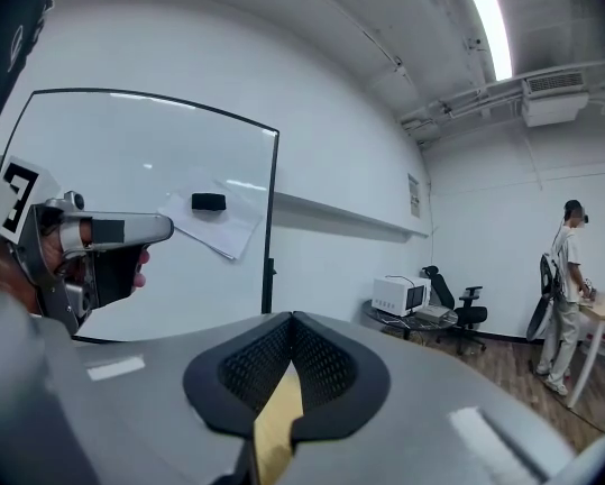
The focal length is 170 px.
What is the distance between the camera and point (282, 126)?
0.882 m

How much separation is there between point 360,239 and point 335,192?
0.617 metres

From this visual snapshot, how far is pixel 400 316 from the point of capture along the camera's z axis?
110.0 centimetres

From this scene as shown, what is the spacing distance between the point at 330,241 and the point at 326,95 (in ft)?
3.987

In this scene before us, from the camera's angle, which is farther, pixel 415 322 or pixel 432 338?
pixel 432 338

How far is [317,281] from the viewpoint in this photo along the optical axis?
4.020ft

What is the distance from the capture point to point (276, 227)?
103.8cm

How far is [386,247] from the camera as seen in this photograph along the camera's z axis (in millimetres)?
1803

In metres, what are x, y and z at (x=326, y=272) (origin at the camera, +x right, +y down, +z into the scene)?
(0.179, 0.226, 1.274)

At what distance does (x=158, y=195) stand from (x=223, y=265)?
0.324 m

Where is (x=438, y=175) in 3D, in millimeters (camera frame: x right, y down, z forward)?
(2265, -1083, 2285)

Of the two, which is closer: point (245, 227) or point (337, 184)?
point (245, 227)

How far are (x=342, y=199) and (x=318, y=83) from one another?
1022 mm

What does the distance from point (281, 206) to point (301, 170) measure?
0.256 m

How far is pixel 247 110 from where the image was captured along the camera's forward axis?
749 mm

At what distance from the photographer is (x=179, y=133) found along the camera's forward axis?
458 mm

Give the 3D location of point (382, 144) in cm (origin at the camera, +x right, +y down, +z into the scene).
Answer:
(87.2, -105.5, 158.9)

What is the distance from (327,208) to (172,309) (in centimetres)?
103.3

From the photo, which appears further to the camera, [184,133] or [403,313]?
[403,313]

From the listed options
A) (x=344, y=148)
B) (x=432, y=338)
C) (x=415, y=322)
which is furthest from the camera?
(x=432, y=338)

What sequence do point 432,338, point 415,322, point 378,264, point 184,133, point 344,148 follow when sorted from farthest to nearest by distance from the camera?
point 432,338 > point 378,264 > point 344,148 > point 415,322 > point 184,133

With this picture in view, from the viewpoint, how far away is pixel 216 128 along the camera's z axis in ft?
1.759

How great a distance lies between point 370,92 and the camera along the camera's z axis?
159.9 cm
